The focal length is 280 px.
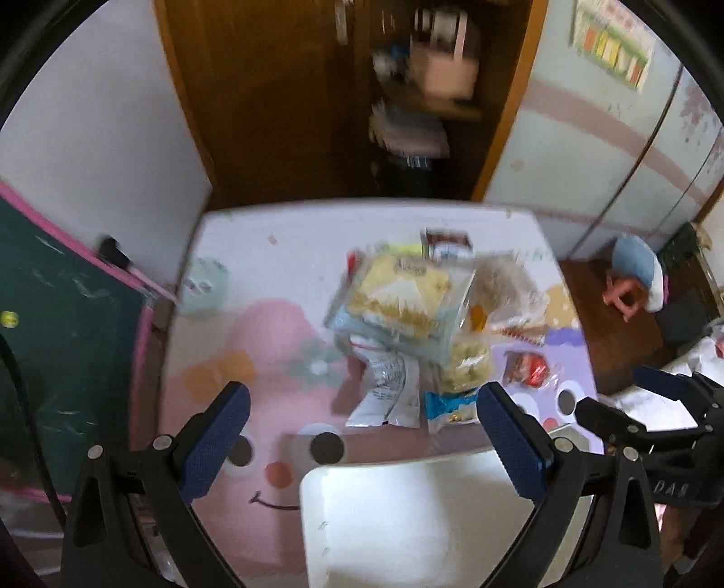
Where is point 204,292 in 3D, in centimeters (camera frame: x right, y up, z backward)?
(-24.1, 2.2, -38.3)

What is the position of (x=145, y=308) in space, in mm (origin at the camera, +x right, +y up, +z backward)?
(-499, -4, -505)

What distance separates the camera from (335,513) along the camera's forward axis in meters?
0.258

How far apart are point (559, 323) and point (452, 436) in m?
0.259

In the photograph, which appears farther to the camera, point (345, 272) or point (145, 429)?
point (145, 429)

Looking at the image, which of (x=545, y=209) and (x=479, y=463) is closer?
(x=479, y=463)

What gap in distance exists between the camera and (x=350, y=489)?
27.1 cm

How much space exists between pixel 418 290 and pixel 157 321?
3.174 ft

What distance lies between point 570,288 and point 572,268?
16.1cm

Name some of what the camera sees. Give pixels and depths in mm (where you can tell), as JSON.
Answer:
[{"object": "small cartoon-print table", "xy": [254, 344], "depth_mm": 351}, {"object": "green chalkboard easel", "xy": [59, 326]}, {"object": "white empty tray", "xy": [407, 520], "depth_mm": 254}]

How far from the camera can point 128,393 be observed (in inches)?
16.37

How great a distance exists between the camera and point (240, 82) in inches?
35.07

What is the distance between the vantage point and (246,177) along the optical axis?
1423 mm

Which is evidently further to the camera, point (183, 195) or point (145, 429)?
point (183, 195)

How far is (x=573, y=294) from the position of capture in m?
1.199

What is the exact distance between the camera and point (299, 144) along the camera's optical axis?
1284 millimetres

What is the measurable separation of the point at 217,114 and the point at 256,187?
536 mm

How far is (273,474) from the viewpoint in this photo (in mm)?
278
